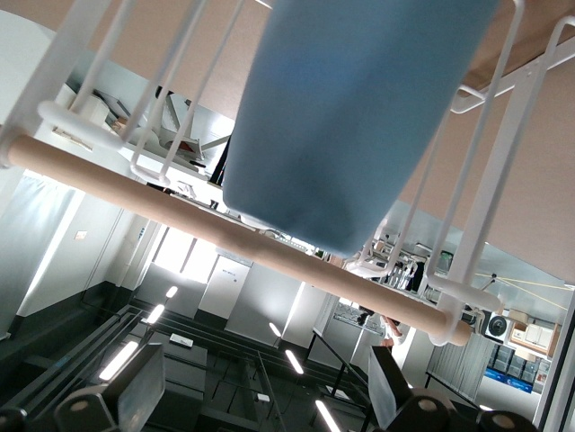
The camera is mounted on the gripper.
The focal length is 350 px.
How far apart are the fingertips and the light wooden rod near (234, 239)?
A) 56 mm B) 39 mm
A
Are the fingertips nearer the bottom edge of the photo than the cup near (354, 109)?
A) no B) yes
B
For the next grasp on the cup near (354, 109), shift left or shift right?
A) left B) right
B
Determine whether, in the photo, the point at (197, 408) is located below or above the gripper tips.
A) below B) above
A
